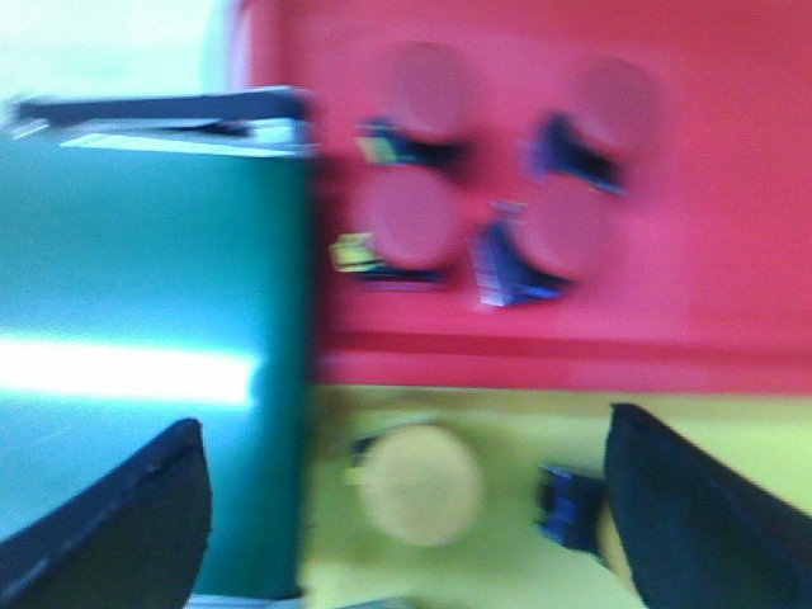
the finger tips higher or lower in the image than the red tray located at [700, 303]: Lower.
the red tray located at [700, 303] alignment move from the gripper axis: Right 14.3 centimeters, down 4.4 centimeters.
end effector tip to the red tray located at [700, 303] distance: 24.3 centimeters.
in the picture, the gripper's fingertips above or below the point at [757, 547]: Above.
